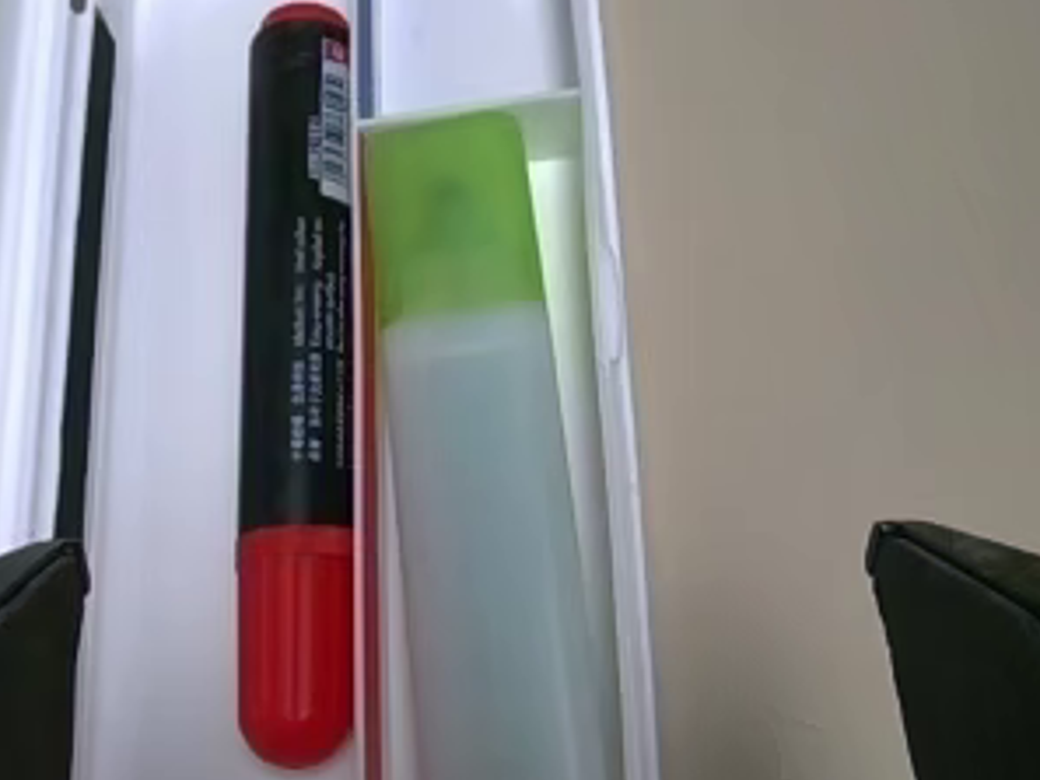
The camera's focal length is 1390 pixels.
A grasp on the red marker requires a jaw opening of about 0.6 inches.
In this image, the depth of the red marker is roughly 7.7 inches.
